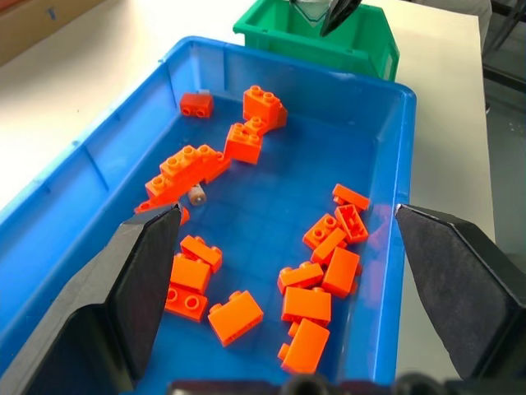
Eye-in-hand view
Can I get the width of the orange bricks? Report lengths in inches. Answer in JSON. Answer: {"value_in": 0.7}
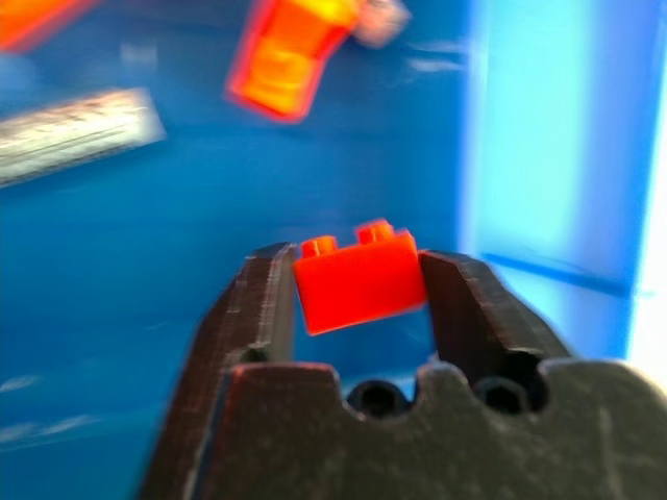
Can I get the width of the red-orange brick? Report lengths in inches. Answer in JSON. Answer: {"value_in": 0.8}
